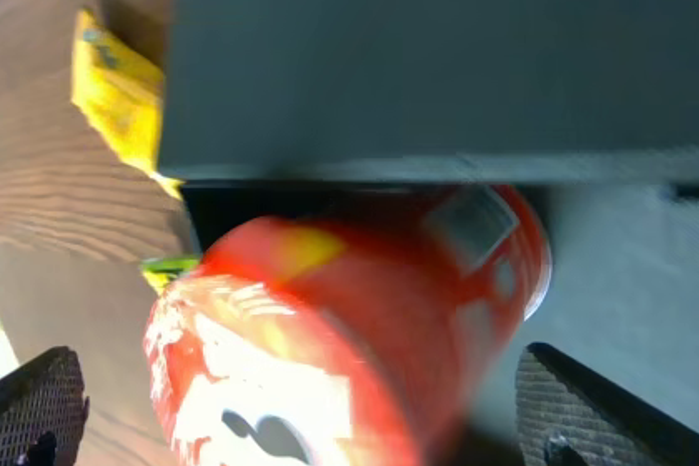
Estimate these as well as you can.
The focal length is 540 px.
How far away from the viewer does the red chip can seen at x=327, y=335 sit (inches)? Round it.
4
